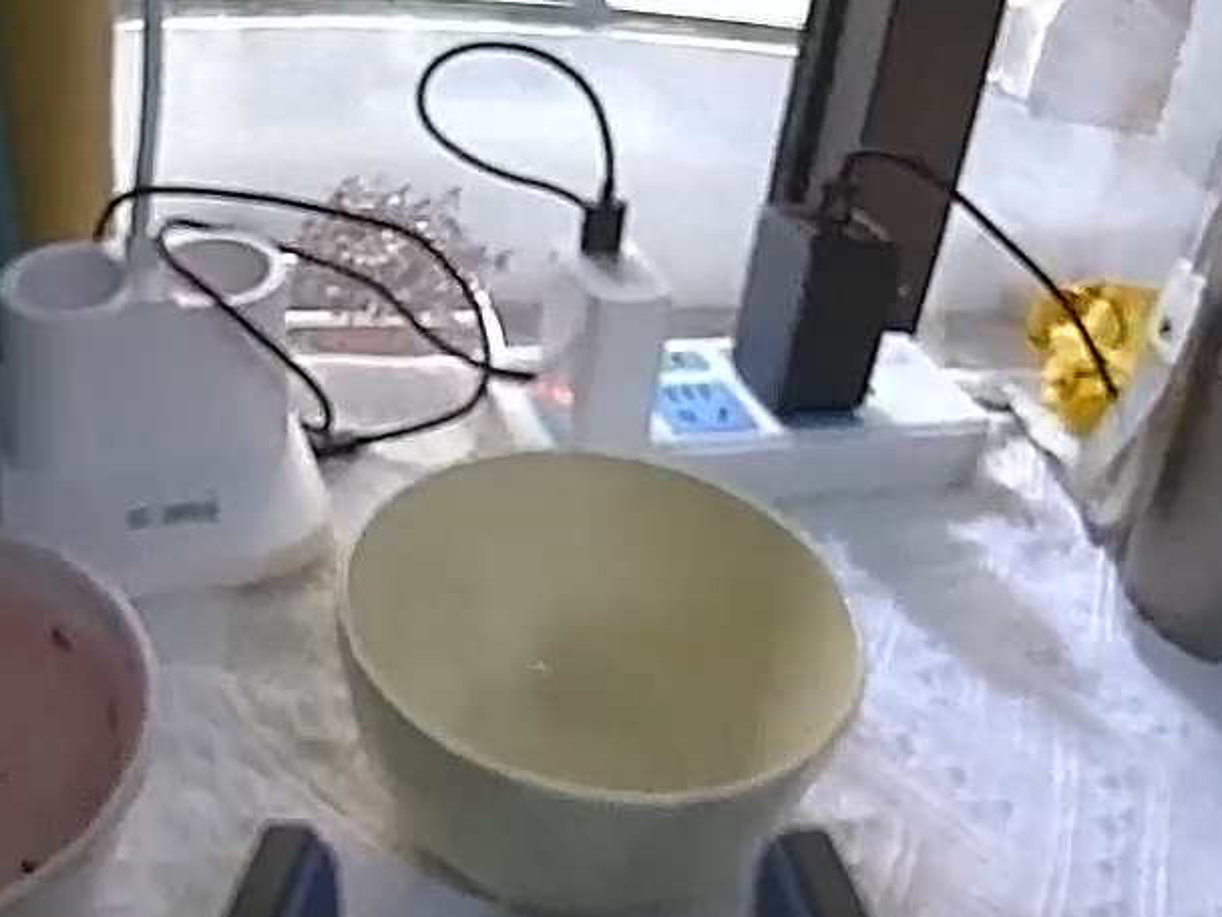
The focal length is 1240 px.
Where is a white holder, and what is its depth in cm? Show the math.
Pixel: (145, 433)
Edge pixels: (140, 269), (169, 590)
Apparent size = √((169 − 140)² + (590 − 269)²) = 322 px
Actual size ≈ 9.5 cm
Distance from the camera = focal length × actual size / apparent size = 1240 × 9.5 / 322 = 36.6 cm
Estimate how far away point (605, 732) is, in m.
0.324
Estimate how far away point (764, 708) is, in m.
0.302
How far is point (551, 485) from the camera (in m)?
0.314
